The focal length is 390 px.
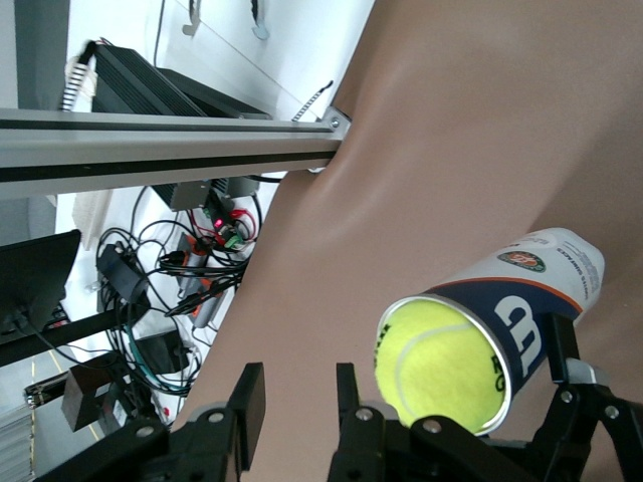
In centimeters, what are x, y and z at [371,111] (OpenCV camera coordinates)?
(5.1, -14.2, 42.1)

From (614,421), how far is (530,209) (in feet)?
0.733

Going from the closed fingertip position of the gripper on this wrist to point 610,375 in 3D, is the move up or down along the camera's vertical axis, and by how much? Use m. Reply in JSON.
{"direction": "down", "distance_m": 0.055}

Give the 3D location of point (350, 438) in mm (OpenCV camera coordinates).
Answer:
(7, 53, 104)

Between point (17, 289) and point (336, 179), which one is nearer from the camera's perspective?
point (336, 179)

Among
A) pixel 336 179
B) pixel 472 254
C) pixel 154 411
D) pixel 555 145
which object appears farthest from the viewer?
pixel 154 411

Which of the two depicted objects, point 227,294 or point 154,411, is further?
point 154,411

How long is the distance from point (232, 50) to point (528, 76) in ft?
1.302

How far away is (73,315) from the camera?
121.6cm

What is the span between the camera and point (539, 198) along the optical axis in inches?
13.42

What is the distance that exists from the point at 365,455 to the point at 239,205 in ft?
1.784

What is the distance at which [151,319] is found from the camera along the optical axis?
88.8 centimetres

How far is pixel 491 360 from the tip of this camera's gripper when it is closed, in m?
0.091

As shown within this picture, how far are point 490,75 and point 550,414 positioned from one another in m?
0.286

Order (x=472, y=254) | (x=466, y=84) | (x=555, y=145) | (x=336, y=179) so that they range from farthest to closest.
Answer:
(x=336, y=179)
(x=472, y=254)
(x=466, y=84)
(x=555, y=145)

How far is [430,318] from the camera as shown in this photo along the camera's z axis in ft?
0.634

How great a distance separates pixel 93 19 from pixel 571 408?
0.968m

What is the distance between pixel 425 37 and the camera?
1.221ft

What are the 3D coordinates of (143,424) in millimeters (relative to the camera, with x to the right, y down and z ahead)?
(-51, 52, 110)

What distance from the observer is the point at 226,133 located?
0.333 meters

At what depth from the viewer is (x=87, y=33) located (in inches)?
31.03

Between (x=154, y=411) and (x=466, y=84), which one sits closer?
(x=466, y=84)

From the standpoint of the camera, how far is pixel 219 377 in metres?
0.729

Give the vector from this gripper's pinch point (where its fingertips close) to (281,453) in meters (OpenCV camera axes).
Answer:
(-0.061, 0.298, 0.492)

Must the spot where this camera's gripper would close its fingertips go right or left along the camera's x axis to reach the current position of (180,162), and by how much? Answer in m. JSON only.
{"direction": "left", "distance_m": 0.102}

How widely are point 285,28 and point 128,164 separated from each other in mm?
311

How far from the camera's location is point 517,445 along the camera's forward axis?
0.594 ft
